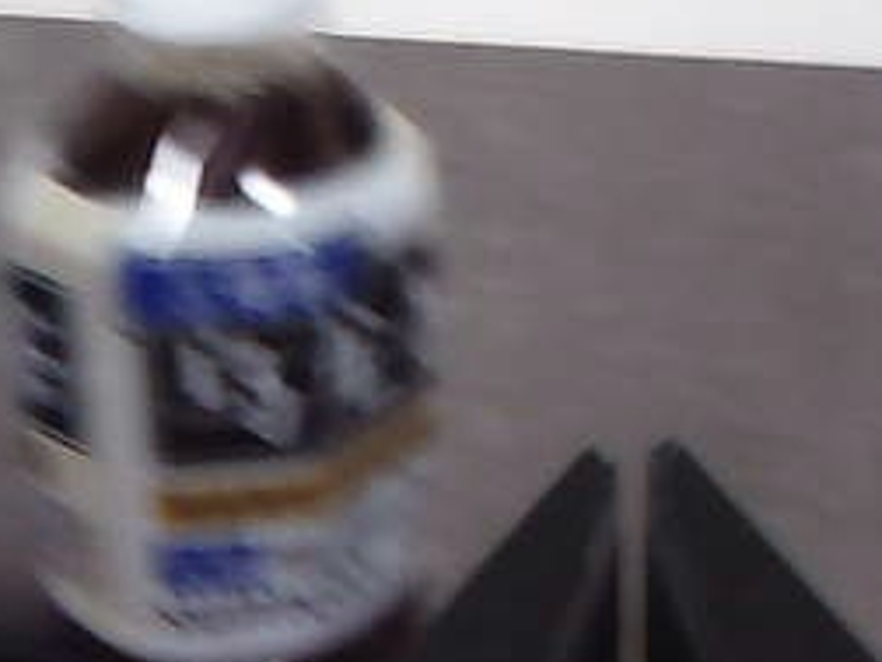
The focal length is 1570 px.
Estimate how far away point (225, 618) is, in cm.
22.9
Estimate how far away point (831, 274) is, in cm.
55.6
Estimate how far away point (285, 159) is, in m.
0.218
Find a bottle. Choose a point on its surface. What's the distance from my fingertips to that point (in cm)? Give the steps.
Where the fingertips would meet: pixel (635, 499), depth ≈ 12.3 cm
Bottle: pixel (218, 222), depth ≈ 21.2 cm
Ahead = object depth - fingertip depth = 21.2 - 12.3 = 8.9 cm
Right of the fingertips ≈ -5.5 cm
Down from the fingertips ≈ -1.6 cm
Straight-line distance = √(ahead² + right² + down²) = √(8.9² + (-5.5)² + (-1.6)²) = 10.6 cm
